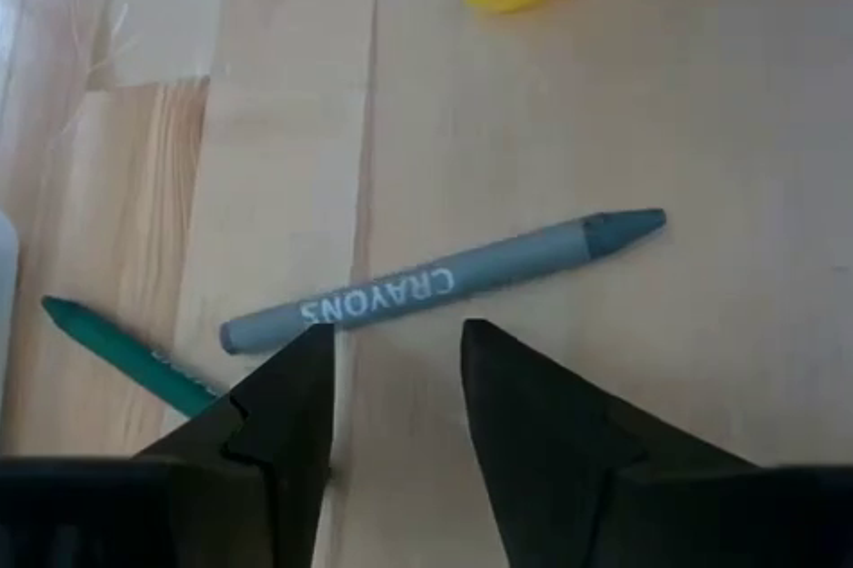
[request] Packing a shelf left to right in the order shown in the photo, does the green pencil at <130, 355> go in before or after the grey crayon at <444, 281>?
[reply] before
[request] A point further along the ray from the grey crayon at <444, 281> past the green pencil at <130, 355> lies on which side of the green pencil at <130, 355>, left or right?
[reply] left
